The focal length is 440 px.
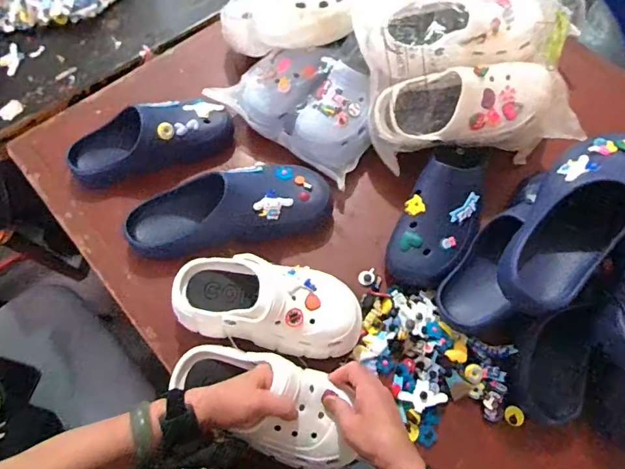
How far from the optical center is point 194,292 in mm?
597

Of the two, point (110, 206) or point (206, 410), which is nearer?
point (206, 410)

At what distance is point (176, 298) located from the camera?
59.2cm

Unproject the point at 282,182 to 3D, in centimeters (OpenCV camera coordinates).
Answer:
(-4.6, -7.8, 66.5)

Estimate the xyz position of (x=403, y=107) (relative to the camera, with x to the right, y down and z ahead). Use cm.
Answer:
(13.3, -18.7, 65.0)

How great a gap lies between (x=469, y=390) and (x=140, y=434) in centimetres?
40.8

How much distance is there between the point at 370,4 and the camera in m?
0.673

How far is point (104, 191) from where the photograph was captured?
69.5cm

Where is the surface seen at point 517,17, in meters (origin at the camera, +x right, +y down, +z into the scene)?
(0.294, -0.312, 0.635)

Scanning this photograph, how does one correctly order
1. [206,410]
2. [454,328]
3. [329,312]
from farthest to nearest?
[454,328]
[329,312]
[206,410]

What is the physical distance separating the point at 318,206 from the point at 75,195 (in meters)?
0.392

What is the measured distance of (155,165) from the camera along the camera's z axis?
696 mm

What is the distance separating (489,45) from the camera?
64.3 centimetres

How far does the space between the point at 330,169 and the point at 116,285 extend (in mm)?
370

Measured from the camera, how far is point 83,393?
39.23 inches

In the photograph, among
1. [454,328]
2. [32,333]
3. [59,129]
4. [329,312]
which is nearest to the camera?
[329,312]

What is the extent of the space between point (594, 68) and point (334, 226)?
2.073 ft

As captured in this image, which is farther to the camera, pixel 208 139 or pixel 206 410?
pixel 208 139

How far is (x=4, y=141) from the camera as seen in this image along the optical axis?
2.514 feet

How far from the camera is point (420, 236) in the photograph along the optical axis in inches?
24.47

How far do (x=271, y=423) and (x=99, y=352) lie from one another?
27.04 inches

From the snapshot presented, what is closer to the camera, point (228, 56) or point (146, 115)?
point (146, 115)
